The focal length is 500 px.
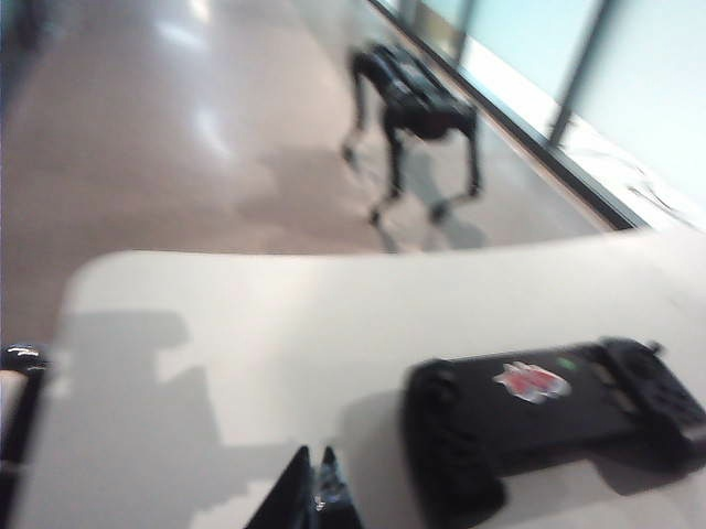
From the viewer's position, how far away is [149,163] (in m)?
1.777

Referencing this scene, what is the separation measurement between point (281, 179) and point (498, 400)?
156.8cm

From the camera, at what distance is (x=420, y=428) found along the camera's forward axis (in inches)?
13.09

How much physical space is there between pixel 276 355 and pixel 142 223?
1294mm

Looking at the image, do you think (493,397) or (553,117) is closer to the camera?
(493,397)

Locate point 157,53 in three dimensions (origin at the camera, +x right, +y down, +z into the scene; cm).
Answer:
(-103.0, -106.9, 253.0)

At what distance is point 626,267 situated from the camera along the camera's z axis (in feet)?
1.885

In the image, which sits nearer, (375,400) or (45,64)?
(375,400)

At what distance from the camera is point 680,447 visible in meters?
0.355

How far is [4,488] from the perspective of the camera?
0.303m

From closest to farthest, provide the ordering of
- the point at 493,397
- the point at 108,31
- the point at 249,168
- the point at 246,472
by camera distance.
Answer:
1. the point at 246,472
2. the point at 493,397
3. the point at 249,168
4. the point at 108,31

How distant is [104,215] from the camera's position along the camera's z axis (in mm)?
1530

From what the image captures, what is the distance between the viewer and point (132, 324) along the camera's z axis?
40.0 centimetres

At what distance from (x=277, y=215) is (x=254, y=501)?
1.388 metres

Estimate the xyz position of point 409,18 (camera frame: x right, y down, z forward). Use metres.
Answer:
(0.304, -1.587, 3.217)

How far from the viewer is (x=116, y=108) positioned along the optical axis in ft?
6.705

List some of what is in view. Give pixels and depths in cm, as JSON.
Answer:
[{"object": "robot dog", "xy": [410, 106], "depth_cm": 142.2}]

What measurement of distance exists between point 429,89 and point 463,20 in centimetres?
137.7
